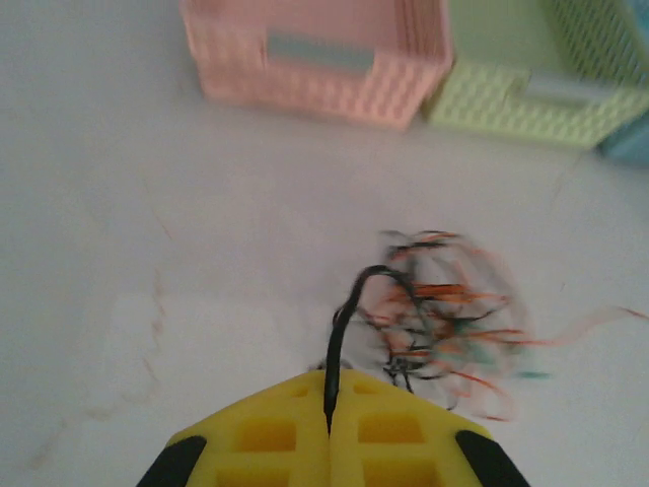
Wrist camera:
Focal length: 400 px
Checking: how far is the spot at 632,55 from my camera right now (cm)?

About 39 cm.

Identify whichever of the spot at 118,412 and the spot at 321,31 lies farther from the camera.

The spot at 321,31.

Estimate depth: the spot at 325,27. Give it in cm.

About 42 cm.

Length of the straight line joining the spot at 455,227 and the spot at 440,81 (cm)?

About 13 cm.

